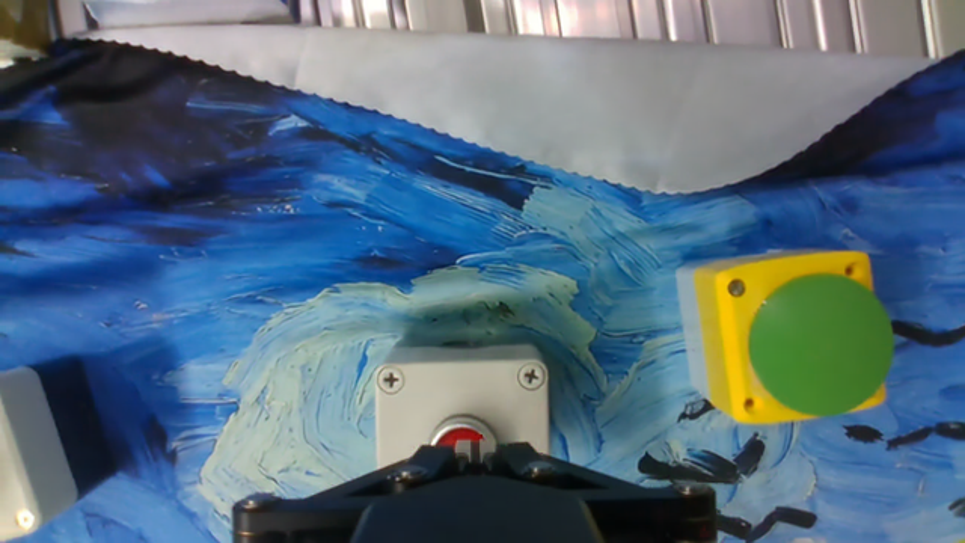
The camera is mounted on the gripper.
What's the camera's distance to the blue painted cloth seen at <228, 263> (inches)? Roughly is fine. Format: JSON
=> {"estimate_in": 14}
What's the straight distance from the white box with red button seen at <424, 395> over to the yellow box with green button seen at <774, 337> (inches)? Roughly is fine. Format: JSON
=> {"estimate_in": 6}
